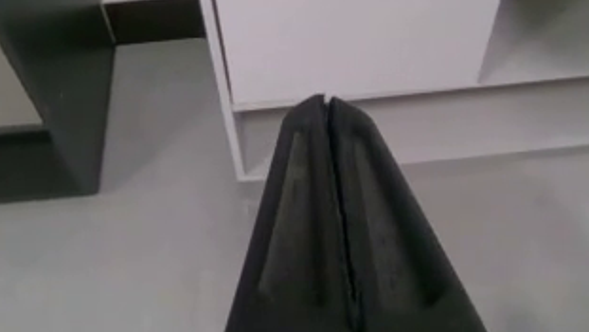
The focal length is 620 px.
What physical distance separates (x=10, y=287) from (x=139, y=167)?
0.686 ft

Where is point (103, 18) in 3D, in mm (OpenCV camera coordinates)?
(-279, -216, 887)

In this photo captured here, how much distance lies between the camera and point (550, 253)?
0.722 m

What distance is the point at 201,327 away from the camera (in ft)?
2.212

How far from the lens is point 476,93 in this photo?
80.8 cm

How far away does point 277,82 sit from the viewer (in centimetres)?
63.4

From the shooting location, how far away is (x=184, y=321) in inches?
26.76

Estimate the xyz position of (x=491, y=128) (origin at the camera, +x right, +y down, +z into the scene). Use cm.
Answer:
(24.9, -4.8, 78.9)

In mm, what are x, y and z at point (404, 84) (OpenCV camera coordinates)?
(115, -86, 651)

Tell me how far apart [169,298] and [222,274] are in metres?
0.065

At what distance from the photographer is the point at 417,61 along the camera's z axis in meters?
0.626

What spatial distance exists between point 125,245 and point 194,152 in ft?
0.500

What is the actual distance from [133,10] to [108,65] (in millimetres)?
89

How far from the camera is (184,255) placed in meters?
0.727

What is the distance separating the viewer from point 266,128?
2.541 ft

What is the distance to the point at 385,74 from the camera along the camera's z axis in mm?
637

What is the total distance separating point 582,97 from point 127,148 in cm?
59.8

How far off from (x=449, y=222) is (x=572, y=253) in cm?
14.1
